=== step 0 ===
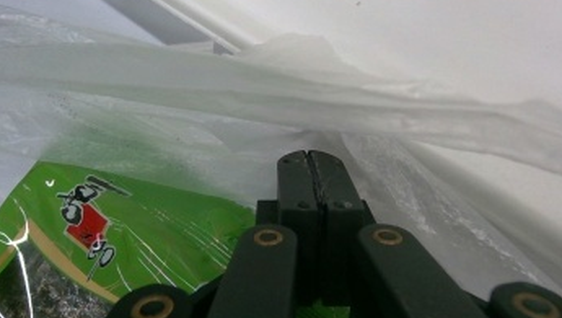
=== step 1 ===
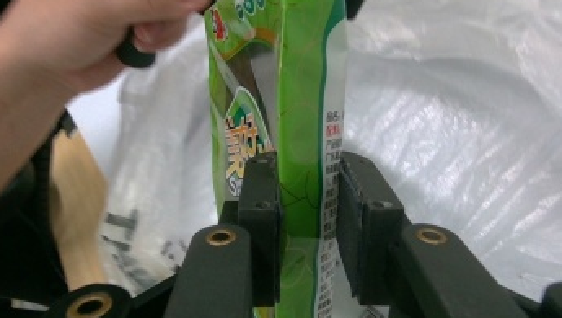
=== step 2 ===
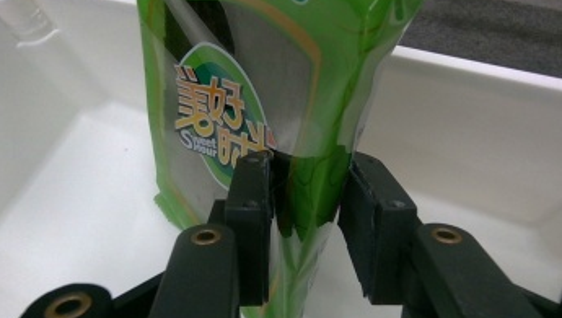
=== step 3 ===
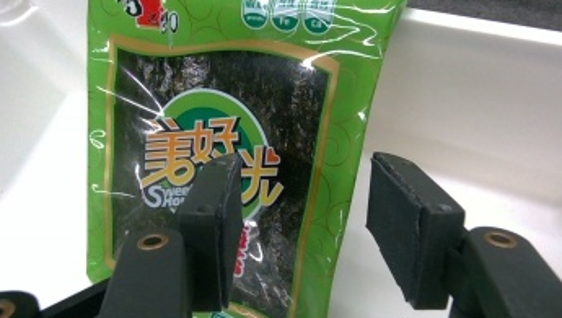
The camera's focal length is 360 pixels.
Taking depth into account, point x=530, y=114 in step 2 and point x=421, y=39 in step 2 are 117.2 cm apart.
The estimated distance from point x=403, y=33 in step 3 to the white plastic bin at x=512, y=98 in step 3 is 4.1 cm.
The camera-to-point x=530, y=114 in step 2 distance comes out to 11.3 cm.
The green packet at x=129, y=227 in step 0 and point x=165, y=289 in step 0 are 4.1 cm apart.
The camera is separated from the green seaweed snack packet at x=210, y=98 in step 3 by 12.1 cm.
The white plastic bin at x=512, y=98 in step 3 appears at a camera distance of 11.2 cm.
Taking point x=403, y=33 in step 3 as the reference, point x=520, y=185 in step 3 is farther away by 3.8 cm.
